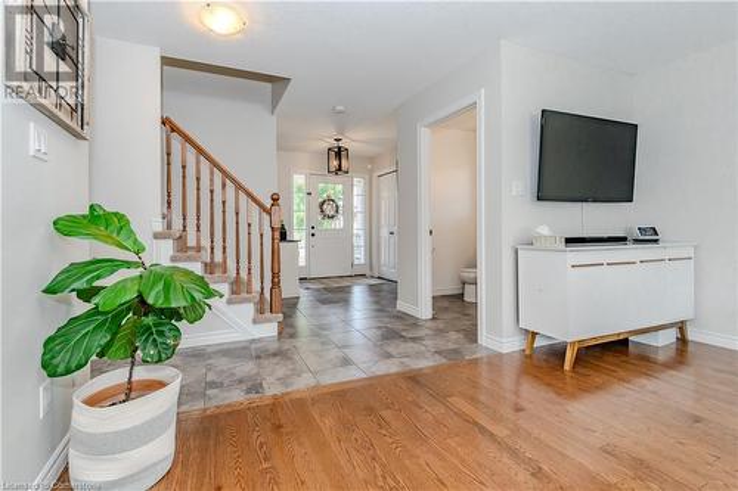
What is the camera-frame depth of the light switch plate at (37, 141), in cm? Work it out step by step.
Edge pixels: (38, 125), (38, 159)
Actual size across the line of sight: about 11.7 cm
Size in pixels = 159 - 125 = 34 px
Focal length: about 370 px
Distance = focal length * actual size / size in pixels = 370 * 11.7 / 34 = 127.3 cm
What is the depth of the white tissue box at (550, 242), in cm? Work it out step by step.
Edge pixels: (532, 240), (565, 242)
Actual size across the line of sight: about 23.5 cm
Size in pixels = sqrt((565 - 532)^2 + (242 - 240)^2) = 33 px
Distance = focal length * actual size / size in pixels = 370 * 23.5 / 33 = 263.5 cm
